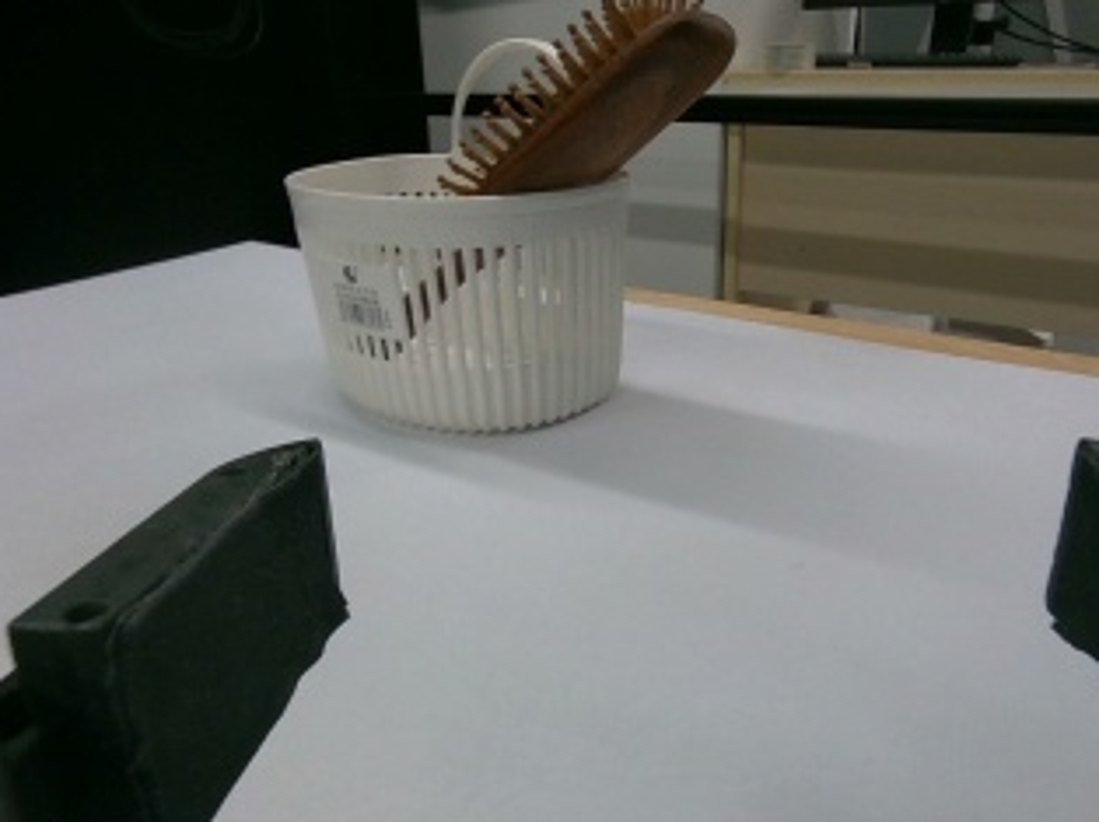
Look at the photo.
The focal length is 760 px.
The camera is separated from the brown wooden hairbrush by 267mm.
Edge to edge, the white basket spans 131mm.
The segment joining the brown wooden hairbrush at (565,131) and the white basket at (467,285) has a length of 70mm.
